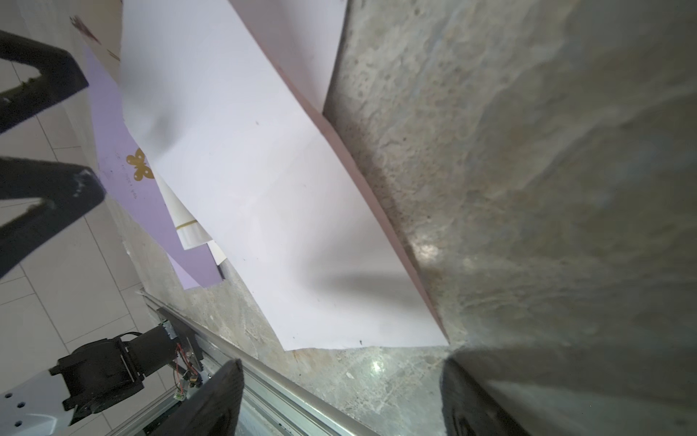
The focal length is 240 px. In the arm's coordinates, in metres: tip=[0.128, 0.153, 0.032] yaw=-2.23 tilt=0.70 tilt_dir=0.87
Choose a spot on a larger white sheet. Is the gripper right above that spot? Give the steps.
Larger white sheet: at (226, 133)
Where the gripper would land: (371, 330)
Gap right in the picture ≈ -0.066 m
Gap up in the picture ≈ 0.078 m
Picture right, in the arm's axes = (cos(yaw), sin(yaw)) = (cos(-2.23), sin(-2.23)) = (-0.612, -0.790)
Picture up, in the arm's axes = (-sin(yaw), cos(yaw)) = (0.790, -0.612)
Move = gap right · picture right + gap up · picture up = -0.066 · (-0.612, -0.790) + 0.078 · (0.790, -0.612) = (0.102, 0.004) m
Goal = tip + move = (0.128, 0.153) + (0.102, 0.004) = (0.230, 0.157) m
Length of the move = √(0.102² + 0.004²) = 0.102 m
Lined up (within 0.02 m)? 0.102 ≥ 0.02, so no
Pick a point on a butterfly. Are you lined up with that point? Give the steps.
Butterfly: at (136, 161)
Where the gripper would land: (371, 330)
Gap right in the picture ≈ -0.214 m
Gap up in the picture ≈ 0.051 m
Picture right, in the arm's axes = (cos(yaw), sin(yaw)) = (cos(-2.23), sin(-2.23)) = (-0.612, -0.790)
Picture up, in the arm's axes = (-sin(yaw), cos(yaw)) = (0.790, -0.612)
Move = gap right · picture right + gap up · picture up = -0.214 · (-0.612, -0.790) + 0.051 · (0.790, -0.612) = (0.171, 0.138) m
Goal = tip + move = (0.128, 0.153) + (0.171, 0.138) = (0.299, 0.291) m
Length of the move = √(0.171² + 0.138²) = 0.220 m
Lined up (within 0.02 m)? 0.220 ≥ 0.02, so no
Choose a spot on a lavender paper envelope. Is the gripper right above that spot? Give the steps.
Lavender paper envelope: at (136, 194)
Where the gripper would land: (371, 330)
Gap right in the picture ≈ -0.210 m
Gap up in the picture ≈ 0.027 m
Picture right, in the arm's axes = (cos(yaw), sin(yaw)) = (cos(-2.23), sin(-2.23)) = (-0.612, -0.790)
Picture up, in the arm's axes = (-sin(yaw), cos(yaw)) = (0.790, -0.612)
Move = gap right · picture right + gap up · picture up = -0.210 · (-0.612, -0.790) + 0.027 · (0.790, -0.612) = (0.150, 0.149) m
Goal = tip + move = (0.128, 0.153) + (0.150, 0.149) = (0.278, 0.302) m
Length of the move = √(0.150² + 0.149²) = 0.211 m
Lined up (within 0.02 m)? 0.211 ≥ 0.02, so no
